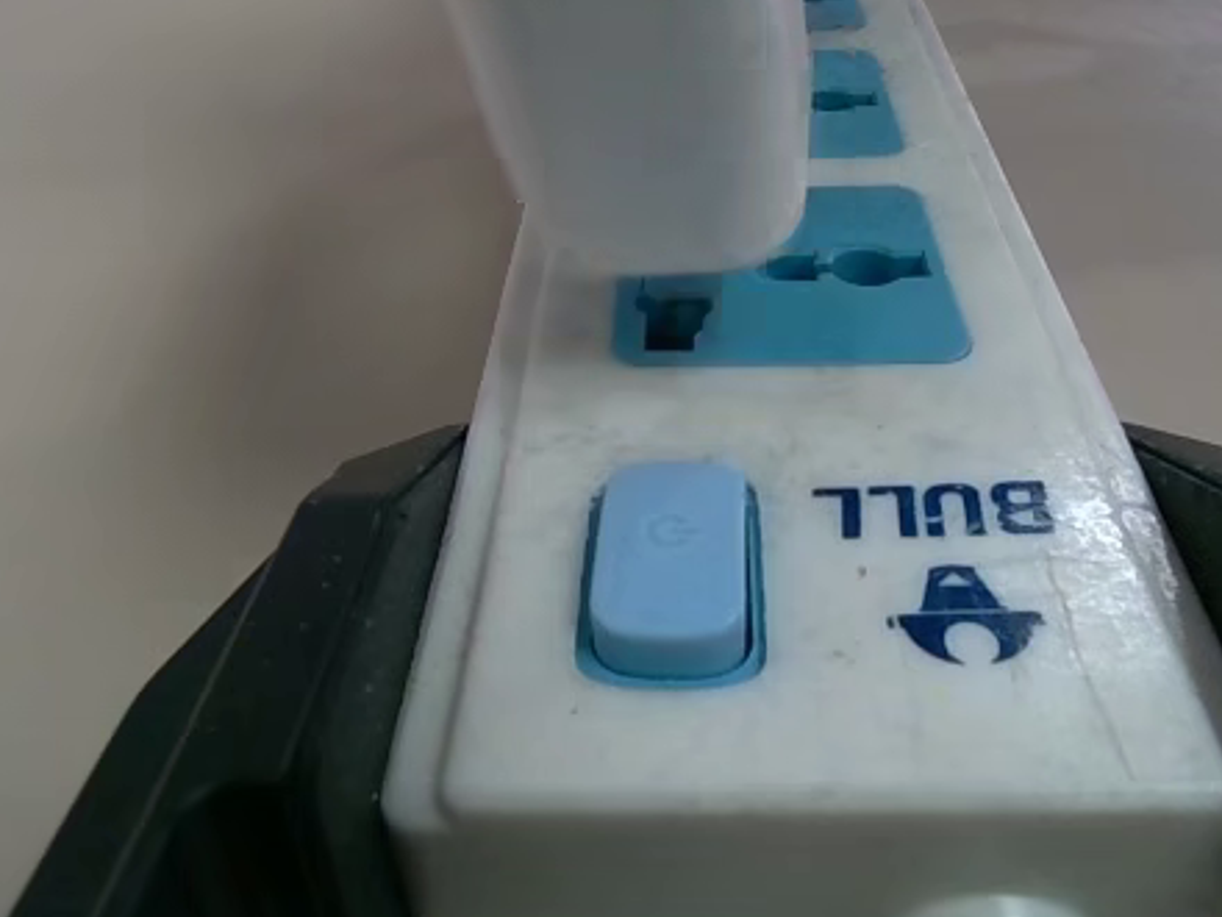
Sweeping the blue switch farther from the strip: fingers go on which side of the blue switch, right or left, in the camera view?
right

For someone facing the lens head-on, which arm, right or left, would have to reach across their body to touch the strip?
right

